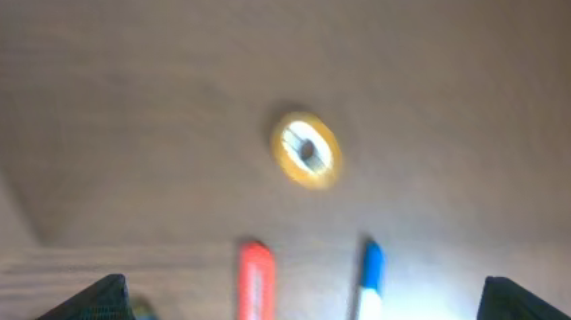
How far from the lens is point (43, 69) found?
1.176ft

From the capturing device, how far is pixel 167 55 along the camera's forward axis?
0.371 m

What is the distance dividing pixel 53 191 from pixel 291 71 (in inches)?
8.59

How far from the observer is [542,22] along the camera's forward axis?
1.381ft

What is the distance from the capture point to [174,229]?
0.370 metres

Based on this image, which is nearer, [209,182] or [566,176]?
[209,182]

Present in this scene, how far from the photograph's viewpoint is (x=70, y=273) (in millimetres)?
359

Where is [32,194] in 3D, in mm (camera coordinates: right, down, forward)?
(-199, 27, 356)

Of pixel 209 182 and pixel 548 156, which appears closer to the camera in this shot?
pixel 209 182

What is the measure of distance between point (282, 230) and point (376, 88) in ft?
0.506

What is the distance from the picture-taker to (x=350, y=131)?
0.392 m

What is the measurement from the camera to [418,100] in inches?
15.80

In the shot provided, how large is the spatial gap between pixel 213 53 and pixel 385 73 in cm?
15.7

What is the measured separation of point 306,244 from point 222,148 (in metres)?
0.110

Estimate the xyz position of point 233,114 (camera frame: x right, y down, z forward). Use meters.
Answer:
(-0.044, -0.039, 0.378)

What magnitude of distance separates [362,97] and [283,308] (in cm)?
19.8

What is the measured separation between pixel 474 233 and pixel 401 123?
126 mm

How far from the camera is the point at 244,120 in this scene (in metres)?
0.379

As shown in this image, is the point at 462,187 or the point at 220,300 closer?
the point at 220,300

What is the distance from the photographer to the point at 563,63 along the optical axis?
42.4cm

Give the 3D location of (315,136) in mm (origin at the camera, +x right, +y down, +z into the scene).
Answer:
(26, -20, 371)
